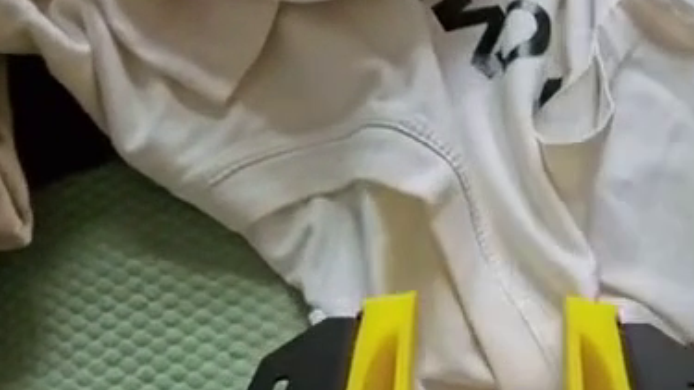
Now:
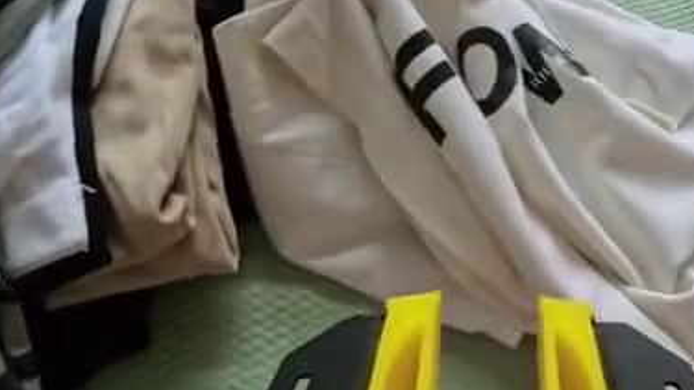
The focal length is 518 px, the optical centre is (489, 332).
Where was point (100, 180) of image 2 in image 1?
out of view
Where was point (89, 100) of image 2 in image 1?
out of view
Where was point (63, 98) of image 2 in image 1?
out of view
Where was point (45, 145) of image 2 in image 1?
out of view
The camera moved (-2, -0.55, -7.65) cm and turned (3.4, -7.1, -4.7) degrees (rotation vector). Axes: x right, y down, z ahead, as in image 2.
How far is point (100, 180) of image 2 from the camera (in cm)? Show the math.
Match in image 1: out of view, so can't triangulate
Depth by eye ≈ 18.9 cm
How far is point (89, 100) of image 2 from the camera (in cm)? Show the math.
Match in image 1: out of view, so can't triangulate
Depth by eye ≈ 18.4 cm
